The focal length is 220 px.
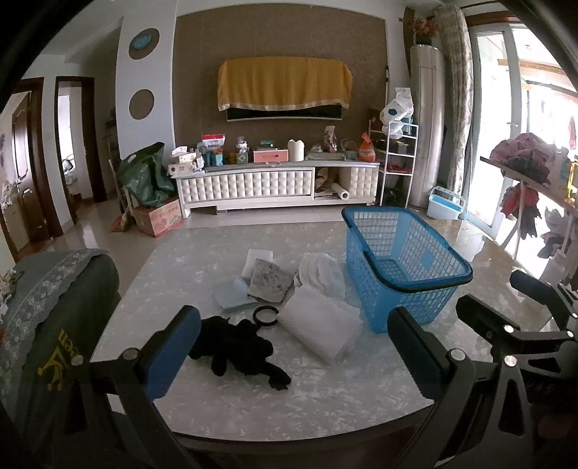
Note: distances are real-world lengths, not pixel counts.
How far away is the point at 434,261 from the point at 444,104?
1.986 m

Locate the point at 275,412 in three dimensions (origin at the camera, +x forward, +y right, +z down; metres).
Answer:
(0.223, -0.020, 0.222)

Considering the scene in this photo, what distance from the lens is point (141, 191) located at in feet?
4.211

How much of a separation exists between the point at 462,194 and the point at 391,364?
2.126m

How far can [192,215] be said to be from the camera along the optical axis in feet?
5.732

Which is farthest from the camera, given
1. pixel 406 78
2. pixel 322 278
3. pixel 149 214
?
pixel 406 78

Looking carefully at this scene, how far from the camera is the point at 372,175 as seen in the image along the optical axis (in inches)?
69.07

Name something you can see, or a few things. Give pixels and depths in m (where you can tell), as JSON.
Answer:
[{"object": "black plush toy", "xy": [238, 346], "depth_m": 0.260}, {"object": "folded white cloth", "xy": [319, 330], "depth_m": 0.305}, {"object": "marble-patterned desk", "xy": [231, 404], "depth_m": 0.229}, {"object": "pale blue folded cloth", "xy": [230, 294], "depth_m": 0.409}, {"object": "small black ring", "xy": [264, 315]}, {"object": "ruffled white cloth", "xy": [320, 270], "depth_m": 0.447}]

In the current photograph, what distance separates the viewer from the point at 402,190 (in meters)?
1.876

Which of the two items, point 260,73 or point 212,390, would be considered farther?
point 260,73

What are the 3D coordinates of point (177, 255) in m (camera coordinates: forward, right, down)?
(0.532, -0.301, 0.038)

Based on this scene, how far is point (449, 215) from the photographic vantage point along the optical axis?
1.569 m

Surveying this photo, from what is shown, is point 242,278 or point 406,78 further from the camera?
point 406,78

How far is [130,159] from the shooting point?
1246 mm

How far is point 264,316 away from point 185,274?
0.733 ft

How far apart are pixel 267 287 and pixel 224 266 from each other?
139 mm

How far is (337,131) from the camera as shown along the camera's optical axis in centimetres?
179.0

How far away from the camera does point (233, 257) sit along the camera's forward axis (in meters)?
0.525
